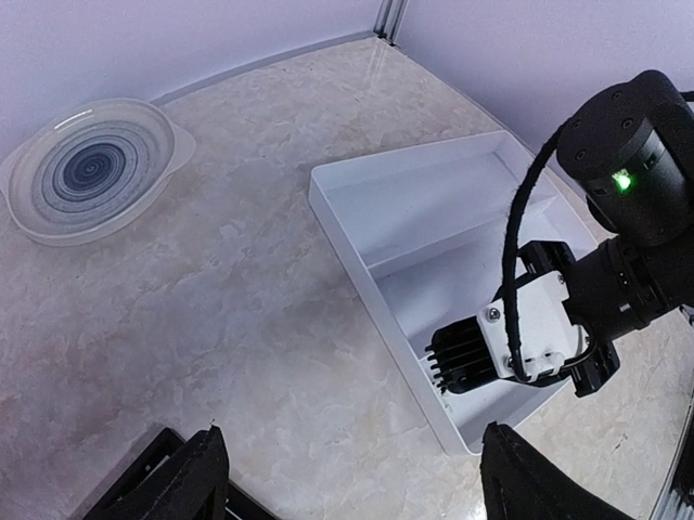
<question>I'd like to know the distance between the point at <183, 323> and the point at <399, 195>. Give it in centimetres. Return JSON.</question>
<answer>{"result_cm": 23.5}</answer>
<question>I'd like to know the distance between the point at <294, 454> and the point at <260, 492>. Give it in centimetres. Return JSON.</question>
<answer>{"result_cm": 3.6}</answer>
<question>I'd like to know the distance between the point at <111, 80> and the point at <119, 54>. Give it in centimetres. Return JSON.</question>
<answer>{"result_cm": 3.3}</answer>
<question>Taking the point at <260, 492> as the reference, how far behind it is the point at <272, 282> in depth? Give it in centimetres. Return JSON.</question>
<answer>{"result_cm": 8.2}</answer>
